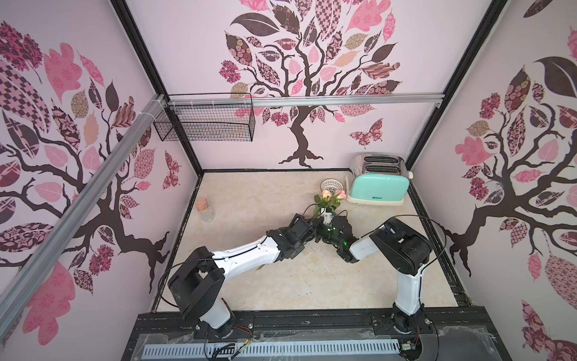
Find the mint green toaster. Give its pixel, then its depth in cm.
(377, 183), 99.8 cm
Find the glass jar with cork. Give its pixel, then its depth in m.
(207, 214), 0.991 m
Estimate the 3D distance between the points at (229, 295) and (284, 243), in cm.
40.2
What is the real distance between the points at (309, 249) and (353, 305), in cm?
26.5
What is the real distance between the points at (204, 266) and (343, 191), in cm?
68.7
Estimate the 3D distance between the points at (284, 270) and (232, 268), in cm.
44.6
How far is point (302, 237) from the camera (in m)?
0.68
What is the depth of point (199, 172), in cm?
123.3
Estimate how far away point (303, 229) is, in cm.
66.0
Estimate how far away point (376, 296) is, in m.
0.82
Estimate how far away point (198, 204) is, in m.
0.95
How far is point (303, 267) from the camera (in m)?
0.89
